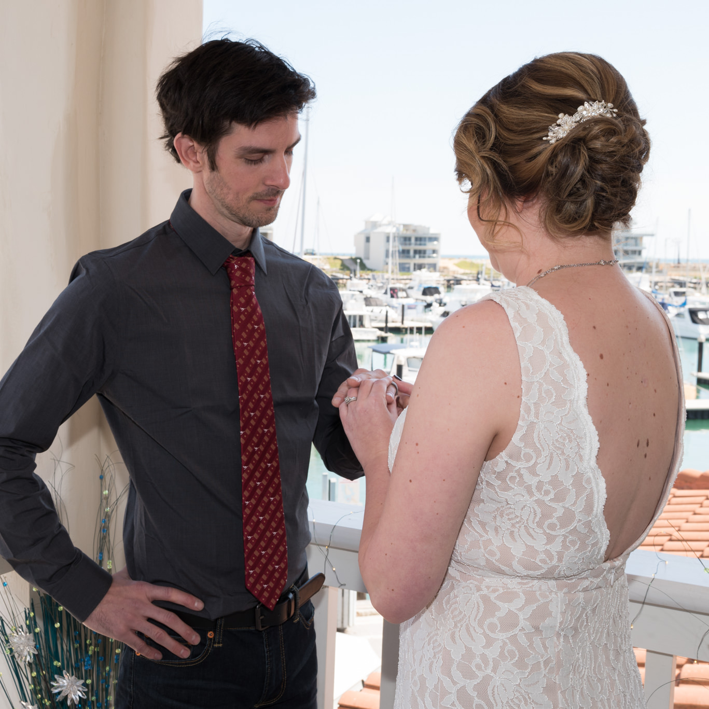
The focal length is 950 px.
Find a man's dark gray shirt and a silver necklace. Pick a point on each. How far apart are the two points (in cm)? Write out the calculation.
Man's dark gray shirt: pixel (164, 411), depth: about 143.5 cm
Silver necklace: pixel (571, 266), depth: about 107.1 cm
Difference in the image plane: about 55.0 cm
Depth difference = 143.5 - 107.1 = 36.4 cm
Straight-line distance = sqrt(difference in the image plane^2 + depth difference^2) = sqrt(55.0^2 + 36.4^2) = 66.0 cm
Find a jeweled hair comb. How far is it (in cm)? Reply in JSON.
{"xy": [578, 118], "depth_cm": 102.3}
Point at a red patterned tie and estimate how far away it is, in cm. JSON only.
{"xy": [258, 441], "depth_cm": 144.5}
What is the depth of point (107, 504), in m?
2.010
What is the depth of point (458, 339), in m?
1.008
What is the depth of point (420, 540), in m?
1.040
